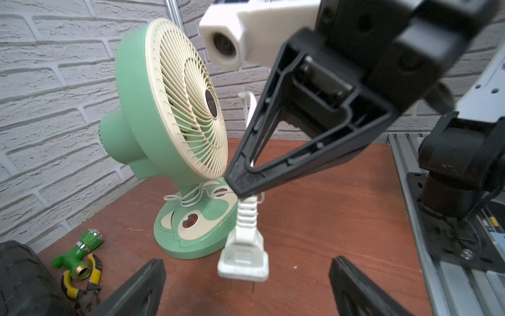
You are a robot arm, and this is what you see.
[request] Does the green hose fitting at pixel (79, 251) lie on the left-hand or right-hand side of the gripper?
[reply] Left
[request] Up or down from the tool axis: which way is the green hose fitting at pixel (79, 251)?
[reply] Down
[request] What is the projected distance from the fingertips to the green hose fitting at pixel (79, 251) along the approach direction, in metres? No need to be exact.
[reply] About 0.17 m
